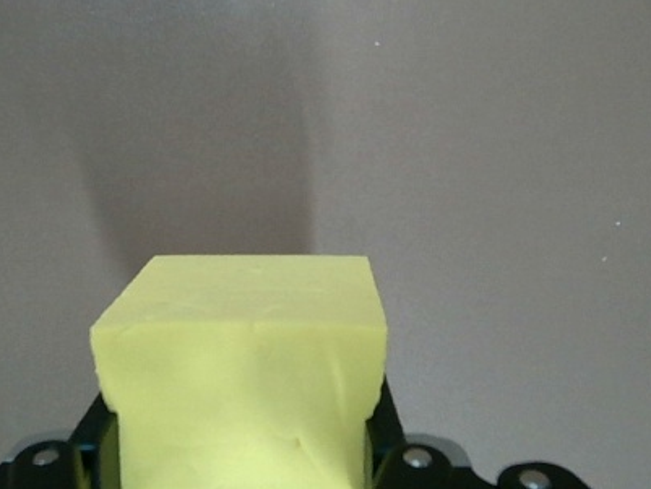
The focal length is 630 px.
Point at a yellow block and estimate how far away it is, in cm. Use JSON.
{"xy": [241, 364], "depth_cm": 12.9}
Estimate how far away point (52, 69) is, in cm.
22.0
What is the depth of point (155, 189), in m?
0.229
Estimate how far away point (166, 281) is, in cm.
15.3
